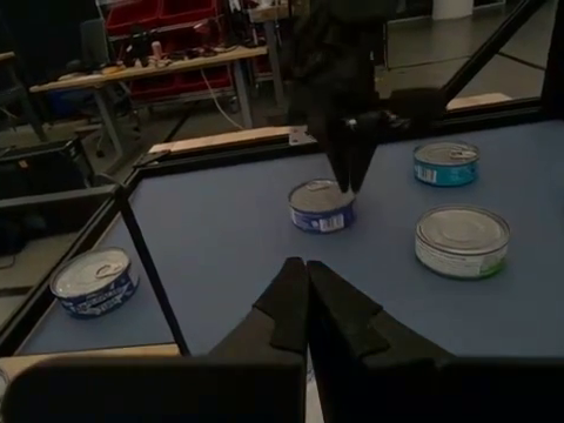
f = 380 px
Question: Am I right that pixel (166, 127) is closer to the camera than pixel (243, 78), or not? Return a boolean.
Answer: false

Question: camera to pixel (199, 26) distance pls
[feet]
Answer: It's roughly 9.1 ft from the lens.

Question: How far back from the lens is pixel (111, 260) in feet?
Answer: Looks like 1.4 ft.

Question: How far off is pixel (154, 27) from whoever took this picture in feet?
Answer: It's 9.9 ft away.

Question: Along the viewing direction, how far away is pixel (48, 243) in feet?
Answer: Pixel (48, 243) sits about 7.4 ft away.

